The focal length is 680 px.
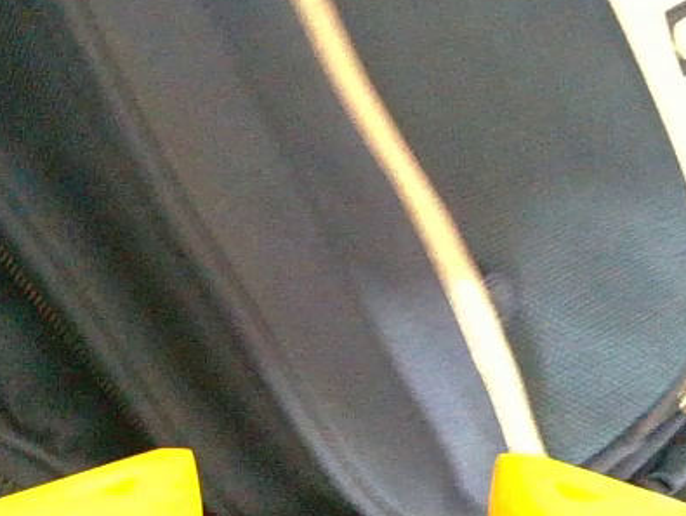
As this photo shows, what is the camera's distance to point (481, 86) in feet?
0.626

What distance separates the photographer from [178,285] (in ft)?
0.477

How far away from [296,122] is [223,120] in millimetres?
19

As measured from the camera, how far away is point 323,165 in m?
0.160

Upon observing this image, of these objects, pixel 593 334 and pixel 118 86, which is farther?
pixel 593 334

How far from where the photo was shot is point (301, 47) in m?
0.160

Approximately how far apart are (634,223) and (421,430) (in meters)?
0.099

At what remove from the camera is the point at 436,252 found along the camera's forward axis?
0.571 ft

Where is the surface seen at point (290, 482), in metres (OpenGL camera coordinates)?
(-0.013, -0.054, -0.162)

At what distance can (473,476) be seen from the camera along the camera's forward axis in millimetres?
177

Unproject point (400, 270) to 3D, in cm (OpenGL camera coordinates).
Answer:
(1.4, -0.3, -16.8)

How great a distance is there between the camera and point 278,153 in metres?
0.153

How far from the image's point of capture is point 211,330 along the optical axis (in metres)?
0.148

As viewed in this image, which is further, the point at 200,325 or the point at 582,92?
the point at 582,92

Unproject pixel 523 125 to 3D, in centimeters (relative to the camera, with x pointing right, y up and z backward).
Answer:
(5.2, 3.8, -19.6)

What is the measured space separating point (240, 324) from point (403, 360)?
0.044 metres

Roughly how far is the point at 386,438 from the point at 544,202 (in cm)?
8.4

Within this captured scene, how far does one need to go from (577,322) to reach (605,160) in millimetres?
51

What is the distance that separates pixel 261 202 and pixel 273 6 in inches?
1.82

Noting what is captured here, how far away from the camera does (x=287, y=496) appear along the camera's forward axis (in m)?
0.163

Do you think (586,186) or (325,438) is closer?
(325,438)
